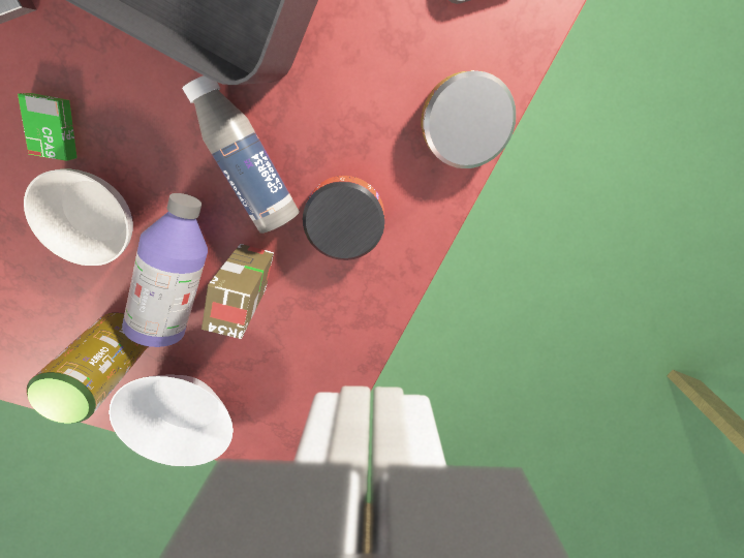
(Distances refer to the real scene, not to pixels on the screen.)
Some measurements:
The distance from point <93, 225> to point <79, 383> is 16.9cm.
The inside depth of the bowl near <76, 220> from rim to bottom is 3.0cm.
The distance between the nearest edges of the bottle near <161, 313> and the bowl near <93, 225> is 1.3cm.
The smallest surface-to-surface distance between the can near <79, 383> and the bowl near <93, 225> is 7.7cm.
